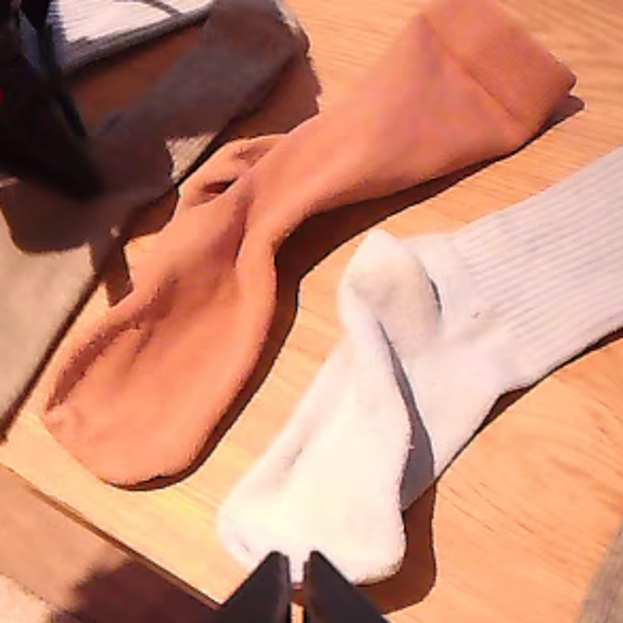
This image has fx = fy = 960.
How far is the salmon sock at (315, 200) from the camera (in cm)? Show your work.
Physical size ~ 24.1 cm
Endpoints: (62, 443), (508, 17)
Size in the image = sqrt((508 - 62)**2 + (443 - 17)**2) = 617 px
Depth = focal length * physical size / size in the image = 960 * 24.1 / 617 = 37.5 cm
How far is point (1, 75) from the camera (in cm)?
29.9
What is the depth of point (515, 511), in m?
0.320
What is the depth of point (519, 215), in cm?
37.2
